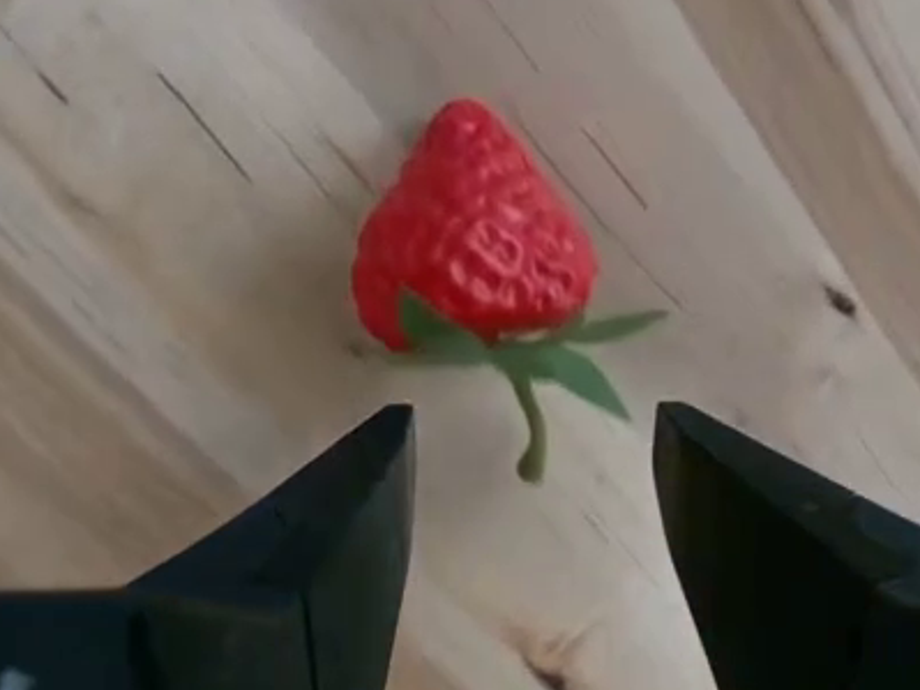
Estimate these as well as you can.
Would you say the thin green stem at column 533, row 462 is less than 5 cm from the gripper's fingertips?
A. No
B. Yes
B
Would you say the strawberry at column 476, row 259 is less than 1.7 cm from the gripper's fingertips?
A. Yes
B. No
B
